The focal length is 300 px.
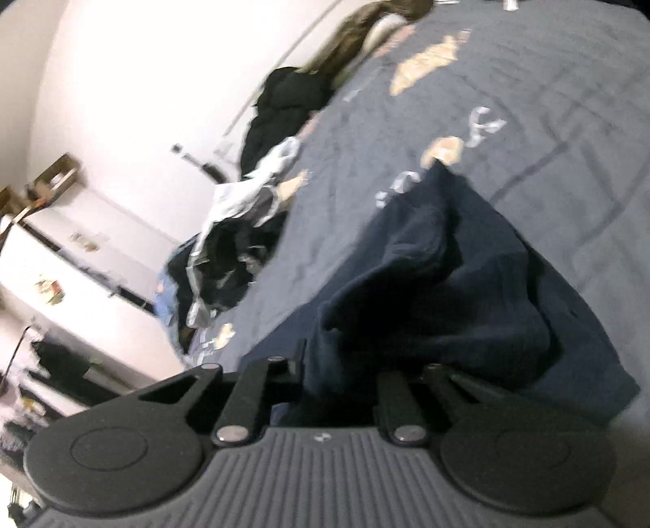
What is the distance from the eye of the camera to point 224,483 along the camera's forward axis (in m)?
0.04

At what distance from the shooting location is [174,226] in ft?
7.16

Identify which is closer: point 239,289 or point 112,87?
point 239,289

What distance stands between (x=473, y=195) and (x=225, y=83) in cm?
169.7

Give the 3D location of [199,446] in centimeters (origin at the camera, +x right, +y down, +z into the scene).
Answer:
(-2.5, 3.6, 5.1)

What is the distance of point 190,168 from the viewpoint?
71.83 inches

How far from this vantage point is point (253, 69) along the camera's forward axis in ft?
4.38

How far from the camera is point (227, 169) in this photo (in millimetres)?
1823

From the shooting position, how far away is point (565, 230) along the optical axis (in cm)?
15.0

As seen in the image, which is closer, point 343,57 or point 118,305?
point 343,57

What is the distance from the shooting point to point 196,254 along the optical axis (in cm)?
63.2

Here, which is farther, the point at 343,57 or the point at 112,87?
the point at 112,87

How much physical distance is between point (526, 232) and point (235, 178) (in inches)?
75.85

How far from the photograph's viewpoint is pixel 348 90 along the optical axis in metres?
0.89

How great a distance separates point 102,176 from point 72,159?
34.9cm

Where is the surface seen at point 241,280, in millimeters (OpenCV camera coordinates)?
(-170, 15, 626)

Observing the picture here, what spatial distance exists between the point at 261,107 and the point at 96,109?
1358 mm

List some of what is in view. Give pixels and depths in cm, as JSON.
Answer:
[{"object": "brown garment", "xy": [358, 29], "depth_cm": 95.1}]
